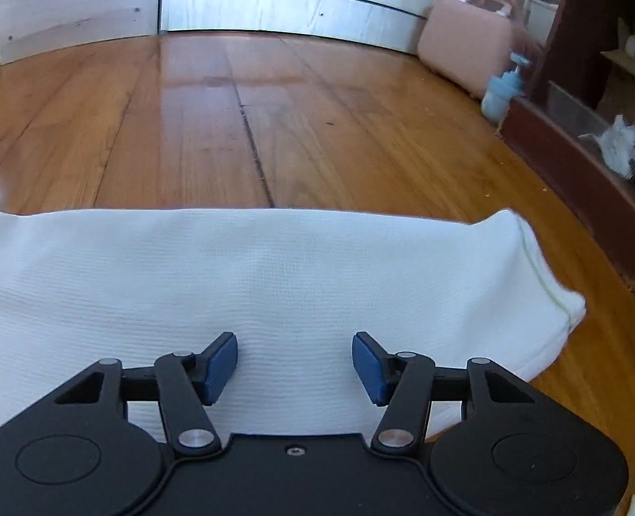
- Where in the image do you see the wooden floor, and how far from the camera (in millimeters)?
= (219, 131), 312mm
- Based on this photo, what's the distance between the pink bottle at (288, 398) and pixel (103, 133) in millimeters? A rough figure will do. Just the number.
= can't see any pink bottle
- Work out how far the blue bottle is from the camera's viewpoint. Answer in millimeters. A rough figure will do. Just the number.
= 502
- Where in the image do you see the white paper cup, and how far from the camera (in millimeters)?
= no white paper cup in this image
